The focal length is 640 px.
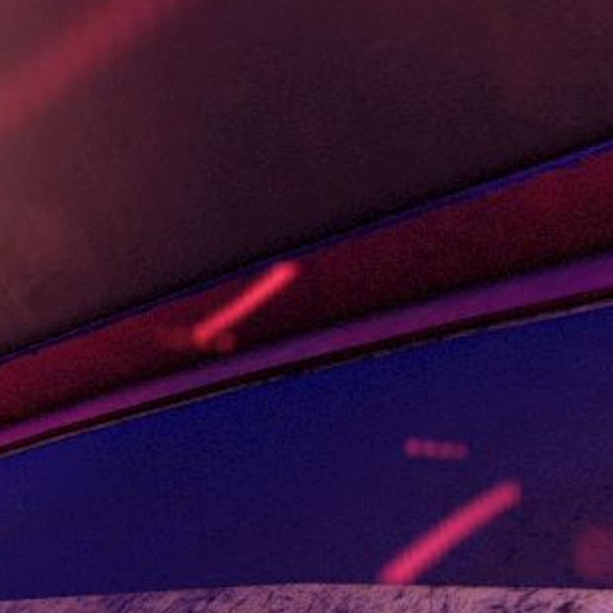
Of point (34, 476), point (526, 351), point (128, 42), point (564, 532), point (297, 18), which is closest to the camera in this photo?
point (564, 532)

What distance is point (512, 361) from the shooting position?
20.9ft

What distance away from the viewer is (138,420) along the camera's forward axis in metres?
9.95

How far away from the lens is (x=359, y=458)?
219 inches

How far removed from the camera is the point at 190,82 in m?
10.9

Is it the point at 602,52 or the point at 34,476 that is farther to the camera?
the point at 34,476

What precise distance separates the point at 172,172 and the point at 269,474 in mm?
6964

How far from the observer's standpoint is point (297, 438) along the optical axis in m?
6.60

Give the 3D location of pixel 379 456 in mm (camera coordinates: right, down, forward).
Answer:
(645, 1347, 5440)

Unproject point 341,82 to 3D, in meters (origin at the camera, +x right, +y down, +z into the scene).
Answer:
(0.54, -3.17, 9.95)

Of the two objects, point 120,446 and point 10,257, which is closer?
point 120,446

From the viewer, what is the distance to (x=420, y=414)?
5963 millimetres

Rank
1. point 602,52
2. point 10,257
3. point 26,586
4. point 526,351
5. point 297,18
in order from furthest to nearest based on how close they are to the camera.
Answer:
1. point 10,257
2. point 297,18
3. point 602,52
4. point 526,351
5. point 26,586

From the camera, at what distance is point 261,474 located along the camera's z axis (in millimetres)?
6056

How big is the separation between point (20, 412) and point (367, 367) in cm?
858

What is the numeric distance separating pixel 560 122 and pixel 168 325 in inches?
281

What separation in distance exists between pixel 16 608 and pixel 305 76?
26.5 ft

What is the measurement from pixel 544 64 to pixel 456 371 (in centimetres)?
450

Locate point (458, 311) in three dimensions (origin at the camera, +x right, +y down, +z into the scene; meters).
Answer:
(2.01, 0.12, 8.36)

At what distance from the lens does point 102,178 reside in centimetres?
1193

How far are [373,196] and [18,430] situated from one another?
796cm

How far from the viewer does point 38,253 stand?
12.8 metres

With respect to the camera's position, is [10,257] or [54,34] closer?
[54,34]
